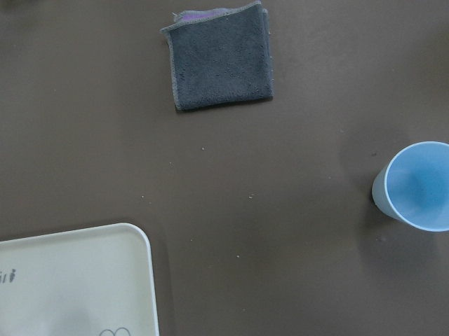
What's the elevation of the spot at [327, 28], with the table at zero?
0.000 meters
